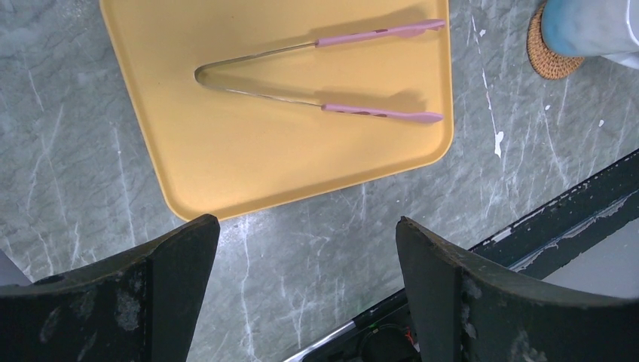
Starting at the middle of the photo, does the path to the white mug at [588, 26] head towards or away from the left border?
Away from.
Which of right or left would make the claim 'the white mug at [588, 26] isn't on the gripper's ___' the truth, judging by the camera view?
Left.
